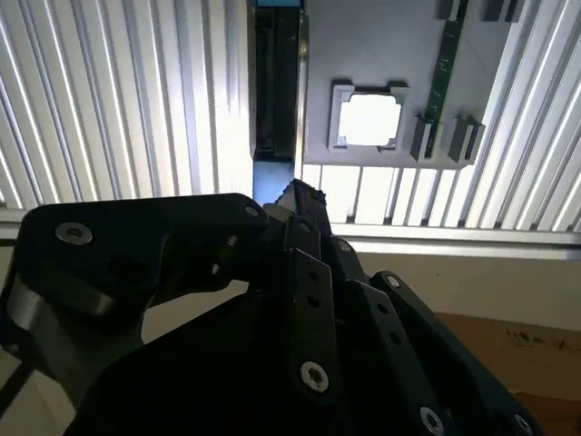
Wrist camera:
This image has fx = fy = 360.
(1) Compared with point (511, 14), is the disk located at (275, 91) farther from the camera?
Solution: no
(2) Compared with point (64, 142), is point (398, 43) farther from the camera?
Solution: no
(3) Compared with point (330, 167), is point (497, 418) farther from the camera?
Solution: no
(4) Compared with point (280, 238), is point (242, 136) farther from the camera?
Solution: yes
